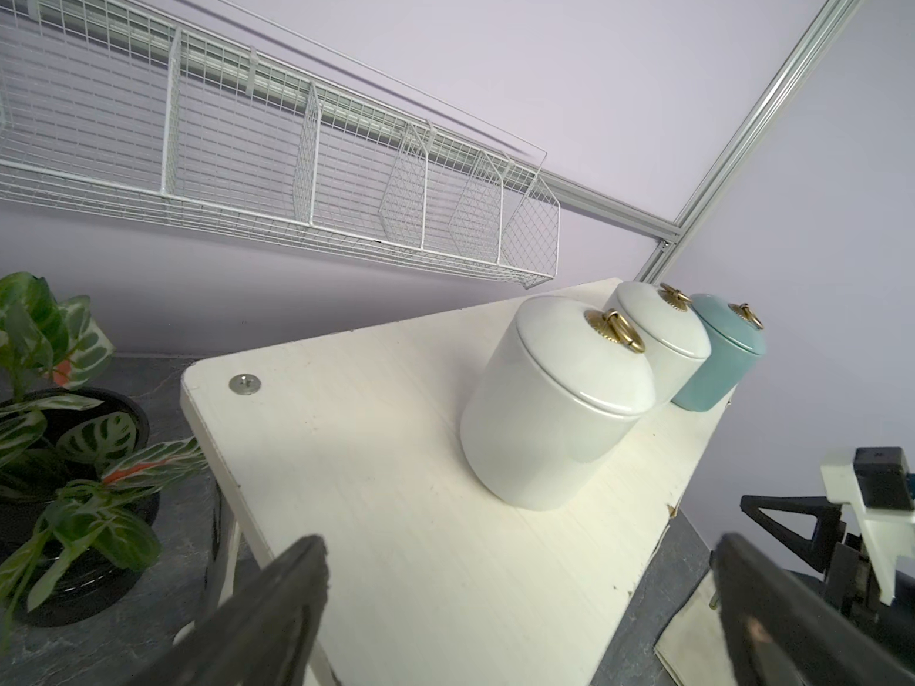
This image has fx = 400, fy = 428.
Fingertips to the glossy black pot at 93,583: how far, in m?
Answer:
about 0.430 m
